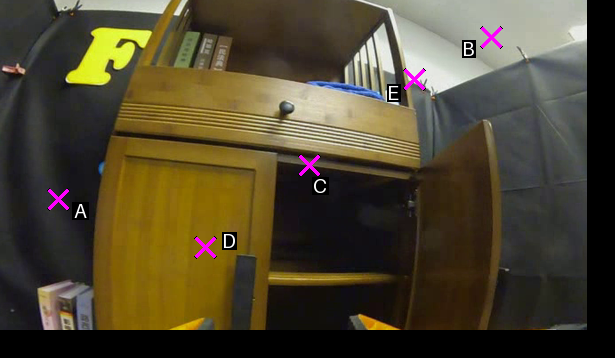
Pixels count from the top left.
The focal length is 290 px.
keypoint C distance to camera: 19.3 inches
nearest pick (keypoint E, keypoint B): keypoint E
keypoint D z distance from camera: 15.8 inches
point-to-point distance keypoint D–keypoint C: 9.1 inches
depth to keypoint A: 25.3 inches
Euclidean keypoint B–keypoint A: 132.4 inches
